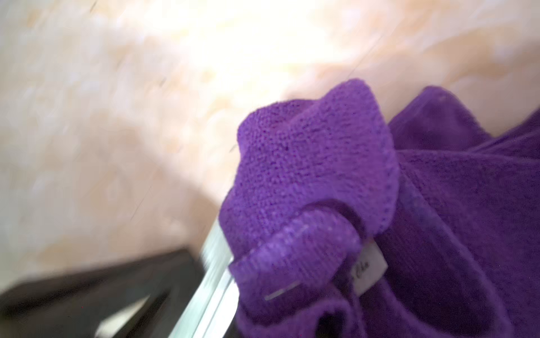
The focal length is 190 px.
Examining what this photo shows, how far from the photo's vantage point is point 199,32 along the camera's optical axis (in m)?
0.144

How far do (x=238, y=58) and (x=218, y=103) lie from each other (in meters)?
0.033

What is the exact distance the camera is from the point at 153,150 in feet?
0.473

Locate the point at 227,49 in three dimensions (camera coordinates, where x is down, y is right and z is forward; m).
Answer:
(-0.080, -0.031, 0.139)

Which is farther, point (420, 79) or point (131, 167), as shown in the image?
point (131, 167)

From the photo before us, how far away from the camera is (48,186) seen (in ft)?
0.532

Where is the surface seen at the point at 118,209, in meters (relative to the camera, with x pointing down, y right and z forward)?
(0.030, -0.118, 0.147)

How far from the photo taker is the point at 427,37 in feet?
0.372

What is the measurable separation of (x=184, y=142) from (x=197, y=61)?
5.8cm

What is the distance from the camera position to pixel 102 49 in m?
0.163

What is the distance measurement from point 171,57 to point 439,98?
182mm

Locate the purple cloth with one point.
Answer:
[307, 160]

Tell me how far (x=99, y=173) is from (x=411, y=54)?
237 millimetres

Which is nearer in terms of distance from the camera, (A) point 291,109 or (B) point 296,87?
(A) point 291,109

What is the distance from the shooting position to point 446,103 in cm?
10.5

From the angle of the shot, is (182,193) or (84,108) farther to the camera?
(84,108)

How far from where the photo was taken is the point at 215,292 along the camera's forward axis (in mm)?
128

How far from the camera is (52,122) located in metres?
0.167
